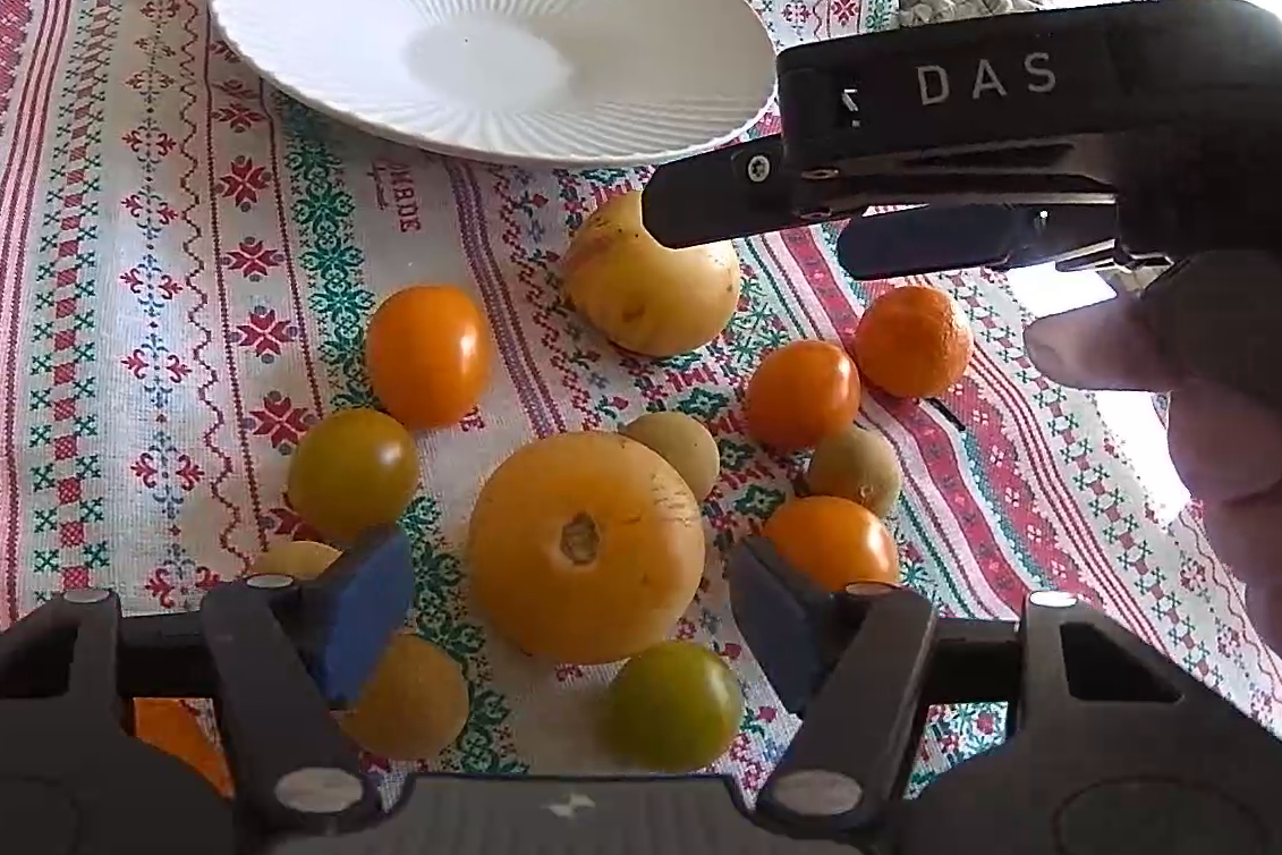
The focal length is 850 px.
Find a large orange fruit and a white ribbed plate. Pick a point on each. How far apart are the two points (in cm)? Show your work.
Large orange fruit: pixel (585, 549), depth: about 16.5 cm
White ribbed plate: pixel (434, 11), depth: about 32.7 cm
Gap across the image: about 18.8 cm
Depth gap = 32.7 - 16.5 = 16.2 cm
Total distance = sqrt(gap across the image^2 + depth gap^2) = sqrt(18.8^2 + 16.2^2) = 24.8 cm
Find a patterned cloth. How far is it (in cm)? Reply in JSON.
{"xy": [31, 288], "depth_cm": 20.3}
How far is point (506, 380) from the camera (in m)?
0.232
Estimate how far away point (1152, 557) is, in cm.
24.3
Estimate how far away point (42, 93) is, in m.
0.253
